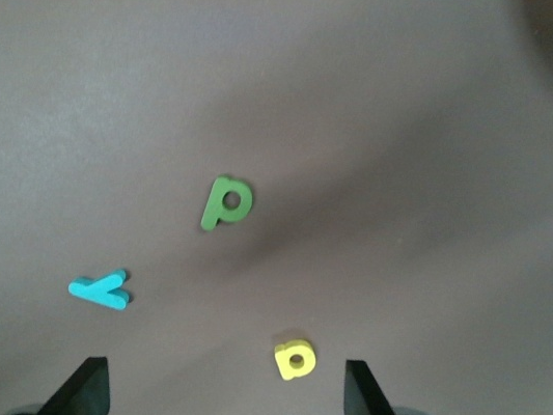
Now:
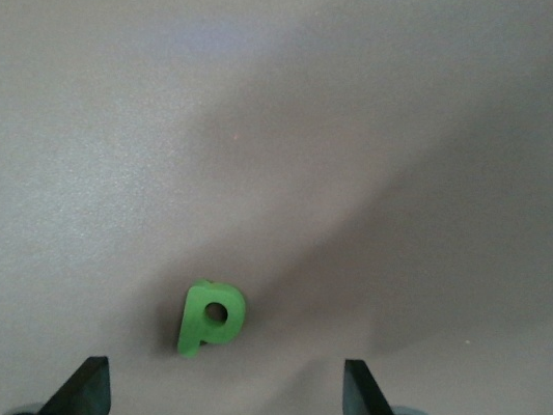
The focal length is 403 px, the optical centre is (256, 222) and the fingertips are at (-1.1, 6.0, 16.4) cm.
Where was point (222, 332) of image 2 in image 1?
[235, 213]
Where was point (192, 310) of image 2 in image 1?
[215, 196]
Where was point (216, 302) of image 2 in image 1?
[233, 190]
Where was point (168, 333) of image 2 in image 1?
[193, 213]
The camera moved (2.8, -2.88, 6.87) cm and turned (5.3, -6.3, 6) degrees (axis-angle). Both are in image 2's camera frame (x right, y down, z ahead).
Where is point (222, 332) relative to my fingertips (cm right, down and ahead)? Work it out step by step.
Same point in image 1: (235, 213)
Lens distortion: small
Corrected for the turn = (235, 213) rotated by (-5.3, 6.3, -6) degrees = (280, 250)
Parallax in y = 250 - 332 = -82 px
Pixels from centre = 250 - 222 = 28 px
Depth = (focal length * move down - pixels from centre * move ahead) / parallax = (403 * (-2.88) - 28 * 6.87) / (-82) = (-1160.64 - 192.36) / (-82) = -1353 / (-82) = 16.5 cm
Right of the camera = (x - centre x) * depth / focal length = (222 - 256) * 16.5 / 403 = -1.4 cm
Down from the camera = (y - centre y) * depth / focal length = (332 - 222) * 16.5 / 403 = 4.5 cm
From the fingertips = (right, down, depth) - fingertips = (-1.4, 4.5, 16.5) - (-1.1, 6.0, 16.4) = (-0.3, -1.5, 0.1) cm
Between the fingers? maybe
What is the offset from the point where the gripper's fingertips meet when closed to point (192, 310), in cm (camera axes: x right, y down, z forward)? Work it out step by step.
Same point in image 1: (215, 196)
Lens distortion: small
Corrected for the turn = (215, 196) rotated by (-5.3, 6.3, -6) degrees = (259, 235)
Parallax in y = 235 - 310 = -75 px
Pixels from centre = 235 - 222 = 13 px
Depth = (focal length * move down - pixels from centre * move ahead) / parallax = (403 * (-2.88) - 13 * 6.87) / (-75) = (-1160.64 - 89.31) / (-75) = -1249.95 / (-75) = 16.7 cm
Right of the camera = (x - centre x) * depth / focal length = (192 - 256) * 16.7 / 403 = -2.7 cm
Down from the camera = (y - centre y) * depth / focal length = (310 - 222) * 16.7 / 403 = 3.6 cm
From the fingertips = (right, down, depth) - fingertips = (-2.7, 3.6, 16.7) - (-1.1, 6.0, 16.4) = (-1.6, -2.4, 0.3) cm
Between the fingers? no
